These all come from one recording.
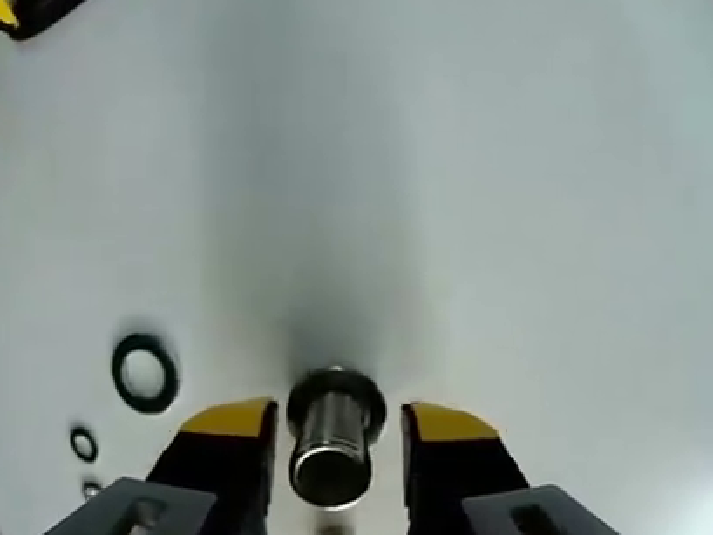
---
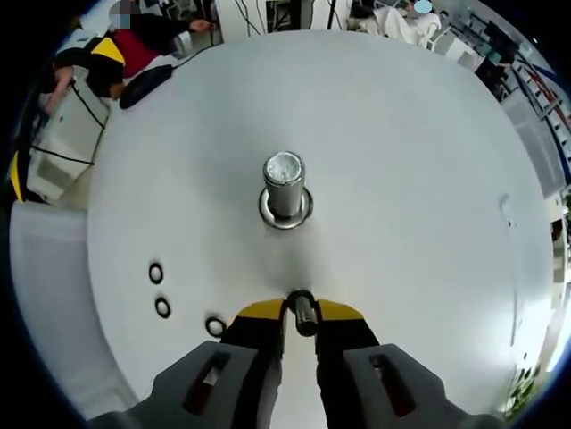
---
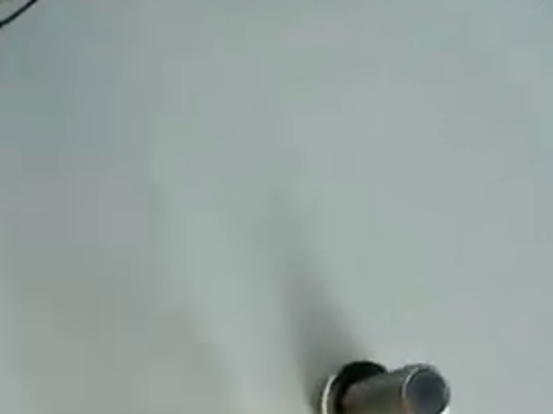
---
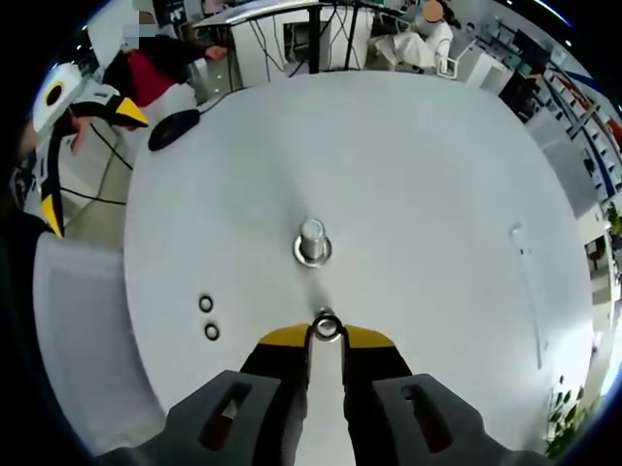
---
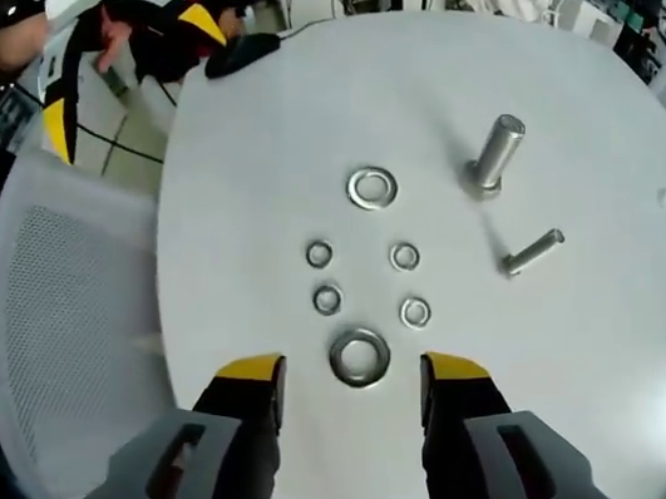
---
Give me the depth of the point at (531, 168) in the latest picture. about 17.0 cm
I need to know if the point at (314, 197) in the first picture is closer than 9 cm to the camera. no
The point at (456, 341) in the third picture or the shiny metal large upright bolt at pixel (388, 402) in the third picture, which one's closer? the shiny metal large upright bolt at pixel (388, 402) in the third picture
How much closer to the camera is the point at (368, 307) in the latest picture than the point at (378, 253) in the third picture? 4.9 cm
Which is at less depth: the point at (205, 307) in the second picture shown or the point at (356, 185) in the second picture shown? the point at (205, 307) in the second picture shown
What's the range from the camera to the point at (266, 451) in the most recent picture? about 6.5 cm
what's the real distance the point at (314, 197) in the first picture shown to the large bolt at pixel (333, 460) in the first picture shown about 10.2 cm
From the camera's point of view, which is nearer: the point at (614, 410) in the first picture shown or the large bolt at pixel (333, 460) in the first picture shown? the large bolt at pixel (333, 460) in the first picture shown
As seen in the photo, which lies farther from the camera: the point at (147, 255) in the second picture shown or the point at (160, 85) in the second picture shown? the point at (160, 85) in the second picture shown
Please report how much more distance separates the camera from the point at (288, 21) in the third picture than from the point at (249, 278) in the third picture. about 9.5 cm
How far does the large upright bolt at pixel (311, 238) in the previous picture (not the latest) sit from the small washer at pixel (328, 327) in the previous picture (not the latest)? about 6.1 cm
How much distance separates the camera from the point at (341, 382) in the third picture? about 15.7 cm
